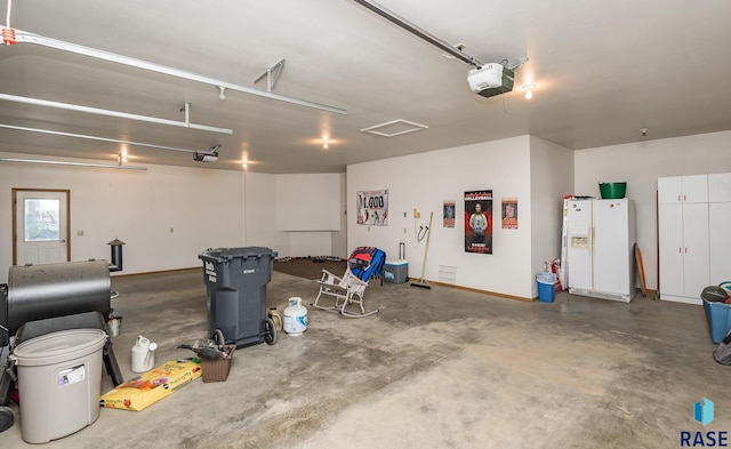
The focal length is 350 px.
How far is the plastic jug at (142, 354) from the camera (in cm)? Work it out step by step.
Edges: (141, 334), (141, 373)
Real size: about 37.9 cm
Apparent size = 373 - 334 = 39 px
Distance from the camera = focal length * real size / apparent size = 350 * 37.9 / 39 = 340.1 cm
